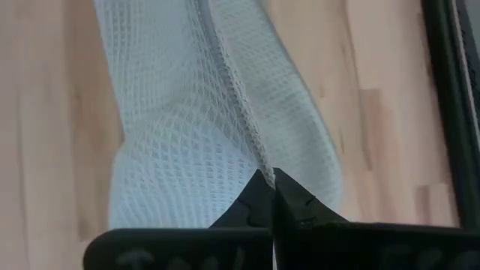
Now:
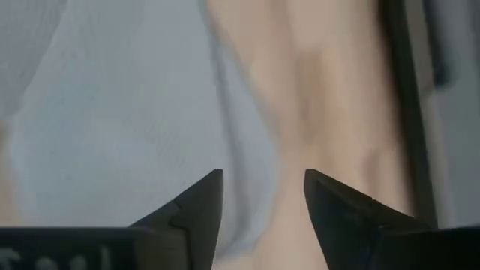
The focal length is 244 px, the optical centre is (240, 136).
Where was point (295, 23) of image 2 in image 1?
[355, 55]
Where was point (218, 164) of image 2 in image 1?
[284, 168]
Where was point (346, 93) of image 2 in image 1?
[397, 116]
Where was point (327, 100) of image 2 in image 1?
[380, 121]
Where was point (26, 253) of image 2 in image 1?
on the gripper
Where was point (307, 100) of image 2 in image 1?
[363, 119]
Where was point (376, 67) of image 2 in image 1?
[425, 95]
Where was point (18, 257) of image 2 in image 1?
on the gripper
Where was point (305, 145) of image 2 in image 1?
[360, 158]
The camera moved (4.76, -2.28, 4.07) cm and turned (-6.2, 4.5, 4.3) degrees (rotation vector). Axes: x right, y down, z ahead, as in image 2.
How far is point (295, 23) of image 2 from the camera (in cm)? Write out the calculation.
Same point in image 1: (355, 55)
Lens distortion: small
Without the rotation = (355, 55) rotated by (6.2, -4.5, -4.3) degrees = (329, 20)
Shift in x = 329 - 295 = 34 px
Pixels from centre = 329 - 240 = 89 px
Depth = (focal length × move right - pixels from centre × move ahead) / shift = (244 × 4.76 - 89 × 4.07) / 34 = (1161.44 - 362.23) / 34 = 799.21 / 34 = 23.5 cm
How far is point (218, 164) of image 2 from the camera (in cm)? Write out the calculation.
Same point in image 1: (284, 168)
Lens distortion: small
Without the rotation = (284, 168) rotated by (6.2, -4.5, -4.3) degrees = (265, 139)
Shift in x = 265 - 218 = 47 px
Pixels from centre = 265 - 240 = 25 px
Depth = (focal length × move right - pixels from centre × move ahead) / shift = (244 × 4.76 - 25 × 4.07) / 47 = (1161.44 - 101.75) / 47 = 1059.69 / 47 = 22.5 cm
